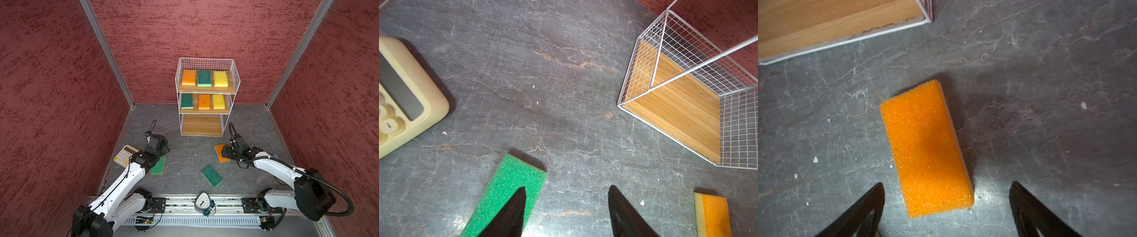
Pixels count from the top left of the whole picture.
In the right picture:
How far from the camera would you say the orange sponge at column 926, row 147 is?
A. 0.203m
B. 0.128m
B
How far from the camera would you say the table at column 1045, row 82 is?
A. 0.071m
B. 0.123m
B
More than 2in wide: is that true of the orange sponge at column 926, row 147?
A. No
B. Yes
B
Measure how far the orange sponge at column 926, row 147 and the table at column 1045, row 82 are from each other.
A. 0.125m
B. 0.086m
A
